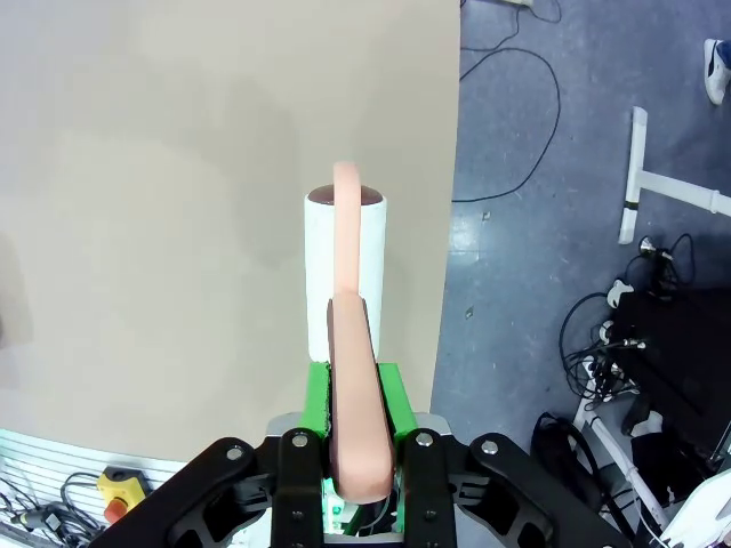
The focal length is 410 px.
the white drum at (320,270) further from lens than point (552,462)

no

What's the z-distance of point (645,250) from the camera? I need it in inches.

52.7 in

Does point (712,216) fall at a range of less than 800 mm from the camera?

no

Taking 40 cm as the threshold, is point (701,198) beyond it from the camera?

yes

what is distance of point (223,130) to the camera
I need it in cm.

30.0 cm

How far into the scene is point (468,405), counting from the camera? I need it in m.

1.532 m

